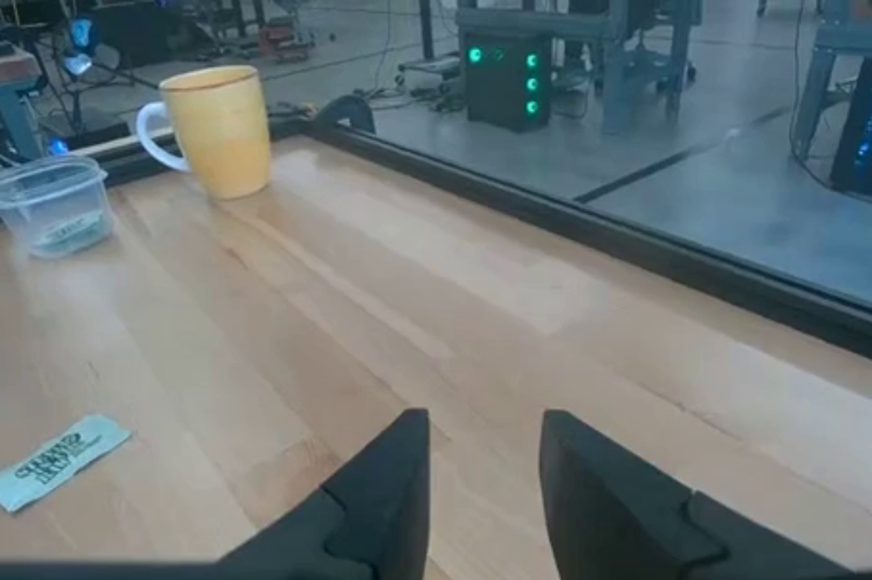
(1) I'm aiming for the green packet seen at [27, 481]: left or right from here? Tell me briefly.
Solution: Looks like left.
(2) Where does the green packet seen at [27, 481] lie vertically with respect to the gripper's line of approach, according to the wrist camera (meters)? Answer in a sentence.
Solution: Shift 0.111 meters down to line up.
(3) Tell me how much farther the gripper must advance to line up with the green packet seen at [27, 481]. Use meters. Tell me briefly.
Solution: 0.160 meters from the fingertips.
